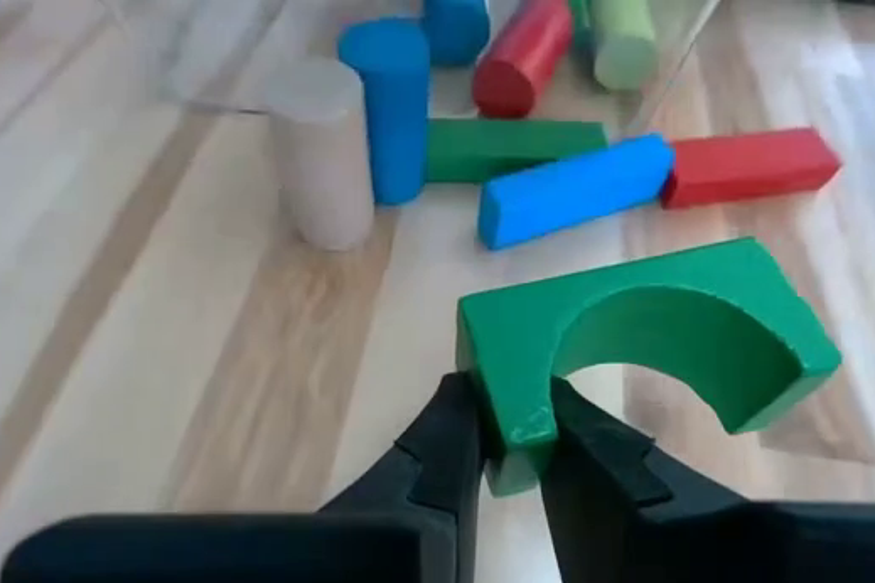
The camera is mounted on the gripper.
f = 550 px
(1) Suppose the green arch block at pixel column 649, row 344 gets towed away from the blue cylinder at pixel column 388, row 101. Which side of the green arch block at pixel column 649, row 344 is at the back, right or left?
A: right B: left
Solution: B
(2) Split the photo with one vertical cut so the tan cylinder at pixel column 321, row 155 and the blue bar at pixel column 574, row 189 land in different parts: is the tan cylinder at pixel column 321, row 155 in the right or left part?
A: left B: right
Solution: A
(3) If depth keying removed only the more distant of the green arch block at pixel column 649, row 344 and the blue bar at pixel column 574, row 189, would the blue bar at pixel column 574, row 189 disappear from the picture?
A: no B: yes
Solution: B
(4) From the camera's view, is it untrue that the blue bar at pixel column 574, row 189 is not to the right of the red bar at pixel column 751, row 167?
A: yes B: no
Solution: B
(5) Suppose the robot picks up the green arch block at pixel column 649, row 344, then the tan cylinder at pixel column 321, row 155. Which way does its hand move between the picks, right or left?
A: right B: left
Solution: B
